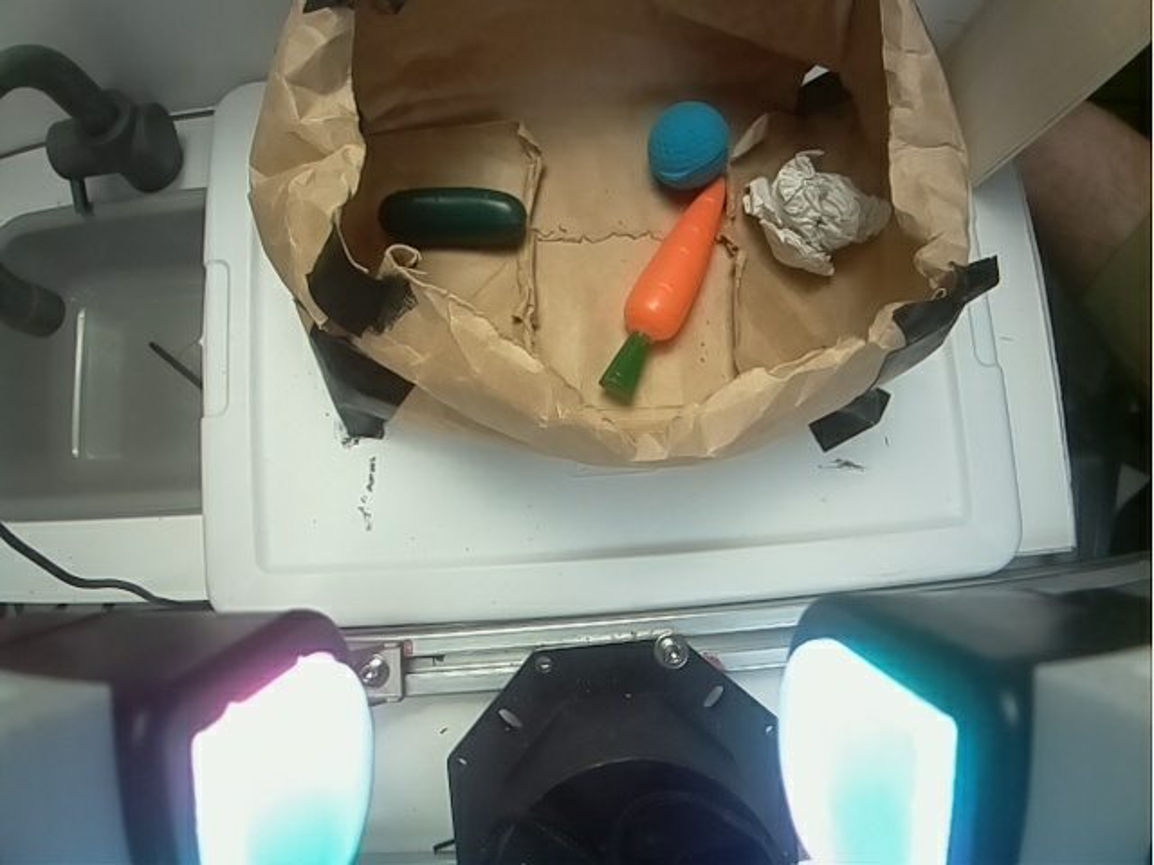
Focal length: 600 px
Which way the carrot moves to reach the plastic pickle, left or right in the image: left.
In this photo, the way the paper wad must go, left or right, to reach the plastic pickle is left.
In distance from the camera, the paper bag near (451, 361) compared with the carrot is closer.
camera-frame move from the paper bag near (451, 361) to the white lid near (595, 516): 51 mm to the right, 59 mm down and 109 mm forward
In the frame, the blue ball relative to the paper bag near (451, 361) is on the right.
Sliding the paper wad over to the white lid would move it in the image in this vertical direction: down.
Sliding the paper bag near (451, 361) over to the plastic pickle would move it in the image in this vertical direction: up.
